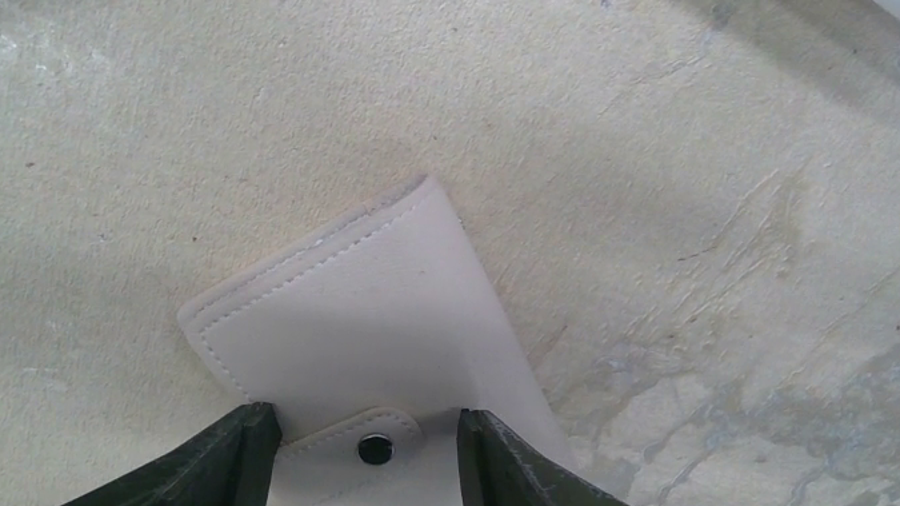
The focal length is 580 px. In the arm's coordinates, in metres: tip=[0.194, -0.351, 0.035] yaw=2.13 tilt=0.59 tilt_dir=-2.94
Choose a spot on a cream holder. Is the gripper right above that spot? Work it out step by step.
Cream holder: pixel (355, 314)
Where the gripper would land: (360, 409)
Gap right in the picture: about -0.001 m
Gap up in the picture: about 0.027 m
Picture right, in the arm's axes = (cos(yaw), sin(yaw)) = (cos(2.13), sin(2.13)) = (-0.531, 0.848)
Picture up, in the arm's axes = (-sin(yaw), cos(yaw)) = (-0.848, -0.531)
Move = gap right * picture right + gap up * picture up = -0.001 * (-0.531, 0.848) + 0.027 * (-0.848, -0.531) = (-0.022, -0.015) m
Goal = tip + move = (0.194, -0.351) + (-0.022, -0.015) = (0.172, -0.366) m
Distance to move = sqrt((-0.022)^2 + (-0.015)^2) = 0.027 m
Lined up (within 0.02 m)? 0.027 >= 0.02, so no
